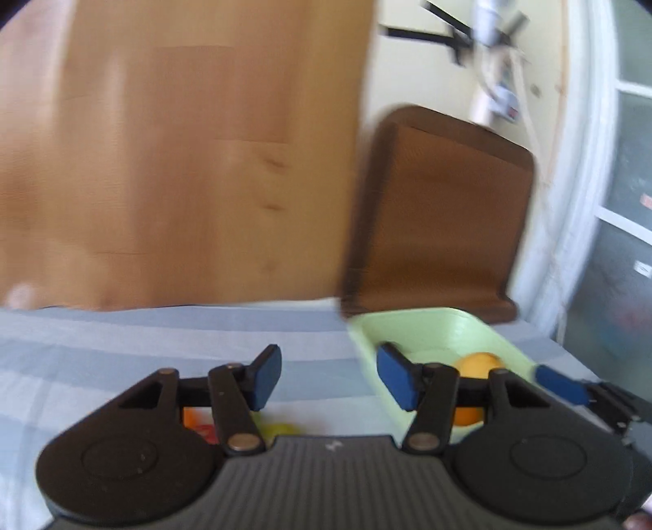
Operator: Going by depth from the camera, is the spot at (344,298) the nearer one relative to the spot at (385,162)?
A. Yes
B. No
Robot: B
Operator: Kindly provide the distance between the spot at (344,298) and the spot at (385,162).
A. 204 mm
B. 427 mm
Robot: A
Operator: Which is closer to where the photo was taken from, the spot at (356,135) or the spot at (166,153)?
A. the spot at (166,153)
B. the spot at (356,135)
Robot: A
